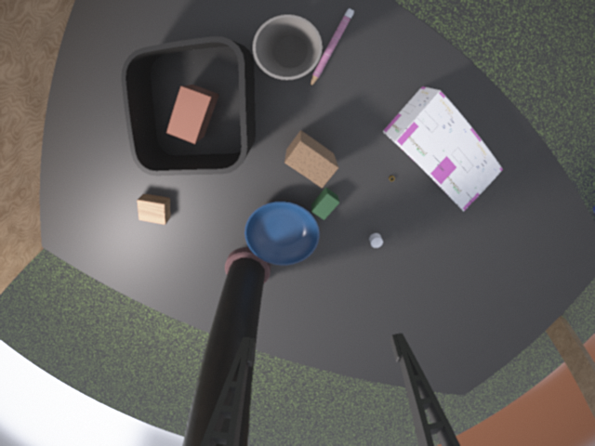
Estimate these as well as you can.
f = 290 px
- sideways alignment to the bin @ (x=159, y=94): left by 23.8 cm
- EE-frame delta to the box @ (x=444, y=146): right by 19.9 cm, then up by 2.6 cm, then forward by 29.7 cm
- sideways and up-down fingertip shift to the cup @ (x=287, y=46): left by 3.0 cm, then up by 15.4 cm
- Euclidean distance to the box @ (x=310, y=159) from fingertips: 29.4 cm
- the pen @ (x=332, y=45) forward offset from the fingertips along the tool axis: 35.4 cm
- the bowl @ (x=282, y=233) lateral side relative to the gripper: left
